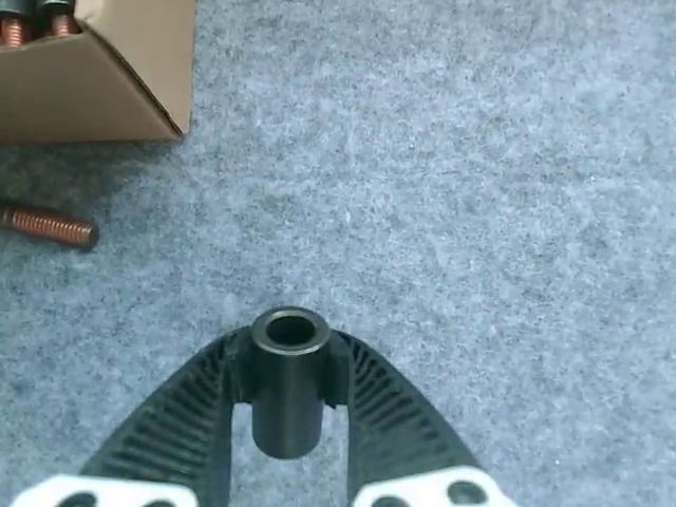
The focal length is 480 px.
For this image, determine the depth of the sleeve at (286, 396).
11.1 centimeters.
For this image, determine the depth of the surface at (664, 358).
15.4 centimeters.
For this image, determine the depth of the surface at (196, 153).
17.3 centimeters.
